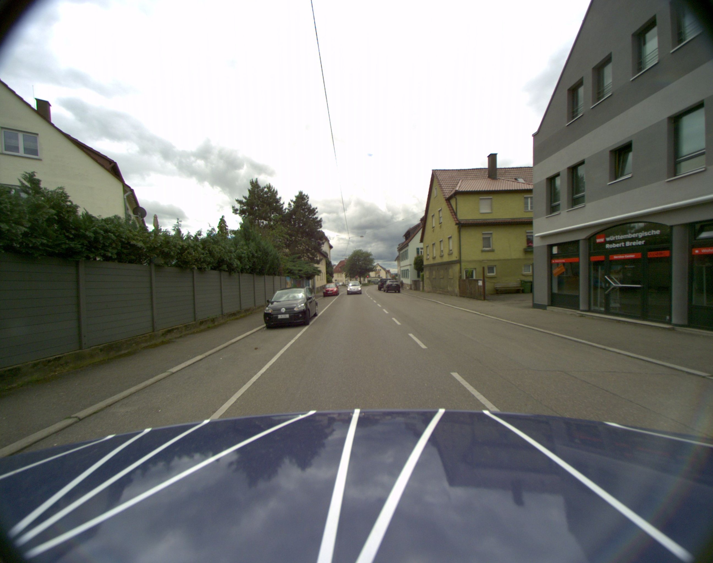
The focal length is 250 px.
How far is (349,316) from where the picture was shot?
11745 millimetres

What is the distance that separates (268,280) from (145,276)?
378 inches

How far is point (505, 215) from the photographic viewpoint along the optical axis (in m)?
19.9

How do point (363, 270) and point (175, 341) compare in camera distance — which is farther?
point (363, 270)

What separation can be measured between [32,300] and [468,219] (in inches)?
860

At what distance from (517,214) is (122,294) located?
23.8m

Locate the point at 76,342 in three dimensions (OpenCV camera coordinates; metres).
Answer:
(-5.50, 1.15, 4.89)

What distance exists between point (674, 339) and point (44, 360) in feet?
44.8

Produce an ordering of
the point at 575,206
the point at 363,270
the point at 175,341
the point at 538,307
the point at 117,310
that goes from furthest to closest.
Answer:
the point at 363,270 > the point at 538,307 > the point at 575,206 > the point at 175,341 > the point at 117,310

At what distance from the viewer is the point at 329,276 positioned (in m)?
60.1

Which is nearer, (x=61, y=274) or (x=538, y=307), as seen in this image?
(x=61, y=274)

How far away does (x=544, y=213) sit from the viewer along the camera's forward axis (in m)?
11.0

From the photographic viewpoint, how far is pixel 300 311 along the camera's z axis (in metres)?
9.25

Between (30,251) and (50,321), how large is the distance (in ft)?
4.25

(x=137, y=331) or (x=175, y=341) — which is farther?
(x=175, y=341)

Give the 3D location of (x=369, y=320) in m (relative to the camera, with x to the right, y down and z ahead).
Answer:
(0.46, 1.49, 10.28)

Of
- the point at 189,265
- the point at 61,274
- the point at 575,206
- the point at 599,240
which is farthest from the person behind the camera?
the point at 575,206

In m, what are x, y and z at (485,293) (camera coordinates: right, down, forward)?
(8.30, 0.58, 16.25)

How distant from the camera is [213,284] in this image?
985cm

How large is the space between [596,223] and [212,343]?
13.2 m

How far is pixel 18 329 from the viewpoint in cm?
408

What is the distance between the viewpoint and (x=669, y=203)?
21.9 feet

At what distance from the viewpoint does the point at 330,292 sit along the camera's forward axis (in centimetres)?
2845
